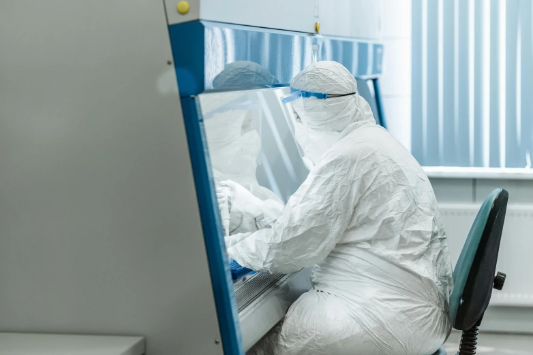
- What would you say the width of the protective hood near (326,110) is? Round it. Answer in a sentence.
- In reality, the protective hood near (326,110) is 1 ft wide.
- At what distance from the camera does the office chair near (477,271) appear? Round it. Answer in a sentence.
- The camera depth at the office chair near (477,271) is 9 ft.
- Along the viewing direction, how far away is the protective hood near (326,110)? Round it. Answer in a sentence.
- The camera is separated from the protective hood near (326,110) by 10 ft.
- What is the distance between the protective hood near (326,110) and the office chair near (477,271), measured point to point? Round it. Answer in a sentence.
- The distance from the protective hood near (326,110) to the office chair near (477,271) is 2 ft.
